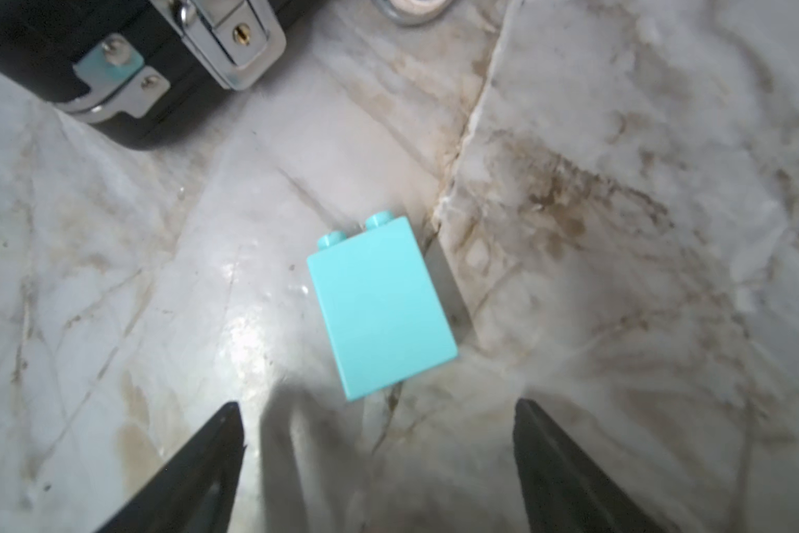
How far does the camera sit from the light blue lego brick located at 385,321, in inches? 4 inches
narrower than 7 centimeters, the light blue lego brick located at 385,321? yep
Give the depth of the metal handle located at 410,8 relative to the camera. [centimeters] 12 centimeters
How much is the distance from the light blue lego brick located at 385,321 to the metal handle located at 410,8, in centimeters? 10 centimeters
